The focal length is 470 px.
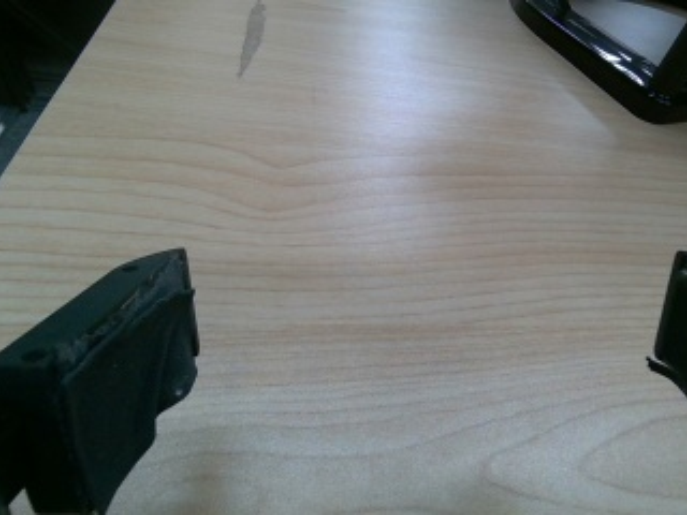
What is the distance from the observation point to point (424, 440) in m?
0.119

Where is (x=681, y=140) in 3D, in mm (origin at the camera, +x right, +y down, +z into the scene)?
(186, -64, 241)

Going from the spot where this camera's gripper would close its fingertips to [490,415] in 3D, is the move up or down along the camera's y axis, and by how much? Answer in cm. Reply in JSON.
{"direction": "down", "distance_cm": 4.1}

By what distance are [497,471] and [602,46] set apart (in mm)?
275

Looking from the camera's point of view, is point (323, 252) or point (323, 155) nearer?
point (323, 252)

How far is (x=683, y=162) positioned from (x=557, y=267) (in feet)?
0.413

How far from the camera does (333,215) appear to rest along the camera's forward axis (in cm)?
17.0

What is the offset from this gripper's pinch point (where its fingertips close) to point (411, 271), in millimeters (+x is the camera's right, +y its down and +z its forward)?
(5, 3, 46)

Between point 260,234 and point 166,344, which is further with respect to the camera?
point 260,234

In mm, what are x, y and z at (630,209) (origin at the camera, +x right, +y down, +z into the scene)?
(125, -21, 194)

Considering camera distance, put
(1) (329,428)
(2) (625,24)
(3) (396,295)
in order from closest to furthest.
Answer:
(1) (329,428), (3) (396,295), (2) (625,24)

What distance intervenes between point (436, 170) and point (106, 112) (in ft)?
0.450

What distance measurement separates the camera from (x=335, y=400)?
0.408ft

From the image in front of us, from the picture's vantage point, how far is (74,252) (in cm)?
14.8

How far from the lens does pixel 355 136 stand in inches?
8.08

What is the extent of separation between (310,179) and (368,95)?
7.2 centimetres

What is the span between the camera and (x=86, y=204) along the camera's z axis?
16.1cm

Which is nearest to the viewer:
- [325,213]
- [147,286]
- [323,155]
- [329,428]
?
[147,286]

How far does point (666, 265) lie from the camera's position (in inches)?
6.82

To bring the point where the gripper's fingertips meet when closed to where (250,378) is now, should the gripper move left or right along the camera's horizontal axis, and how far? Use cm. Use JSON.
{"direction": "left", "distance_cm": 4.3}

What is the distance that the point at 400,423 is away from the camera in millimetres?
122

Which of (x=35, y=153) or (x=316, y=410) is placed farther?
(x=35, y=153)

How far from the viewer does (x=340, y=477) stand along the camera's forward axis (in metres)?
0.112

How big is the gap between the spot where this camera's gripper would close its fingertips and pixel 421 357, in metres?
0.037

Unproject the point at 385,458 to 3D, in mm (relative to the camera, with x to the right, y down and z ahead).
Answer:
(11, 50, 116)

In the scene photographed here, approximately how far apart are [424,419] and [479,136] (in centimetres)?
14.5

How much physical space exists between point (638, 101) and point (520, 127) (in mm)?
83
